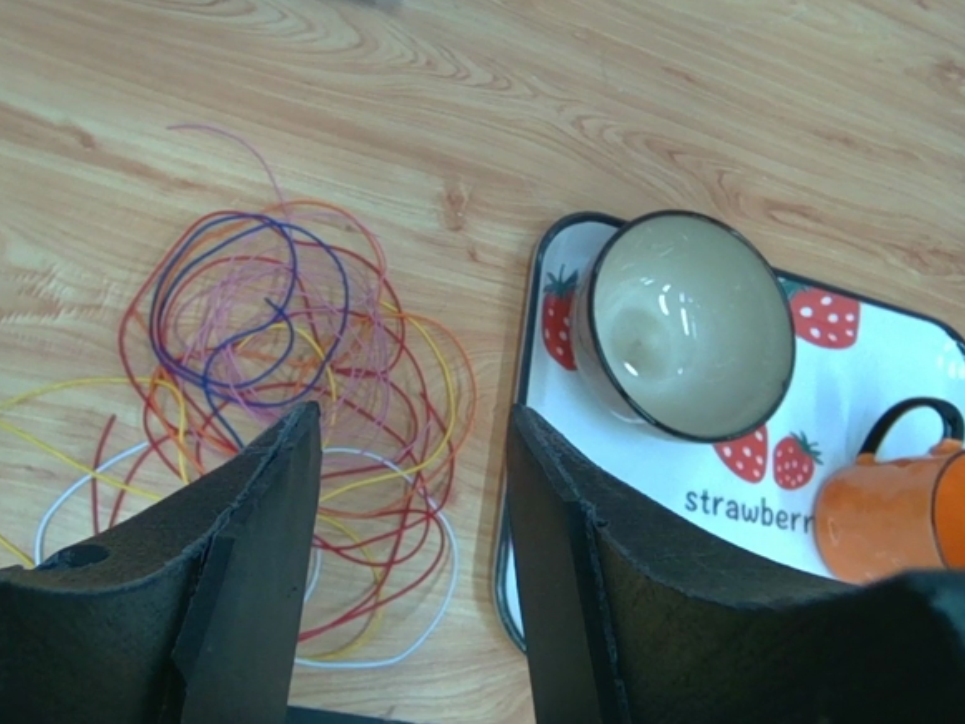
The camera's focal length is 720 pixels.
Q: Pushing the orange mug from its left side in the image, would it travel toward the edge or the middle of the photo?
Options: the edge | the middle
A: the edge
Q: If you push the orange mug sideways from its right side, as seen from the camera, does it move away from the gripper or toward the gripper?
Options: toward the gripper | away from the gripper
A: toward the gripper
